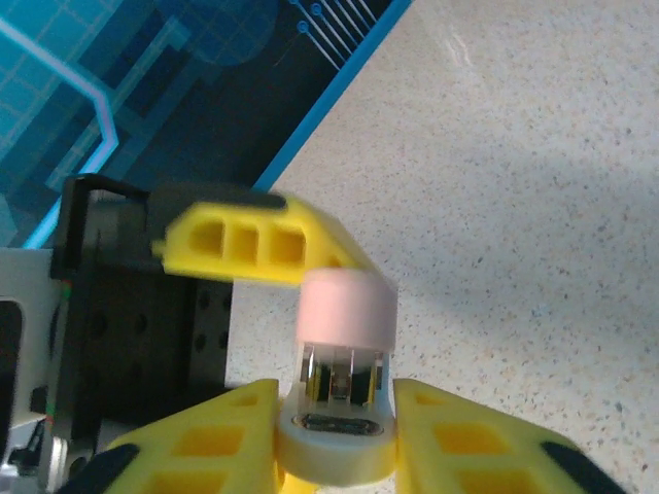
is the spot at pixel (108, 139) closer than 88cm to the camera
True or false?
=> true
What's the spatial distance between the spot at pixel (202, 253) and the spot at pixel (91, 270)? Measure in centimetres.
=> 3.4cm
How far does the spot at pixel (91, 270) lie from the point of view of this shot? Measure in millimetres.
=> 116mm
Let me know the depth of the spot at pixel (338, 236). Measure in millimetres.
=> 115mm
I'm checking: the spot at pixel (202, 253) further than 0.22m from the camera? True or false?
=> false
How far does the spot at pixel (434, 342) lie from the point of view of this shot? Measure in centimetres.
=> 31.3cm
